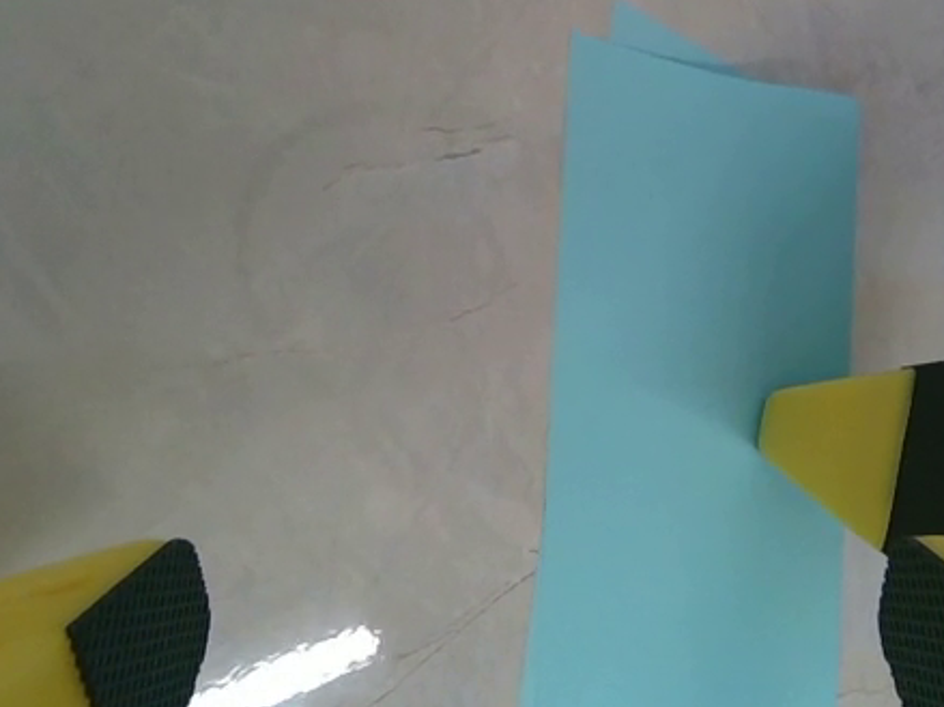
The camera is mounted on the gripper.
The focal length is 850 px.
1. What does the arm have to do, in the gripper's frame, to bring its fingertips to the creased turquoise paper plane at pixel <682, 645>?
right 34 millimetres; down 94 millimetres; forward 69 millimetres
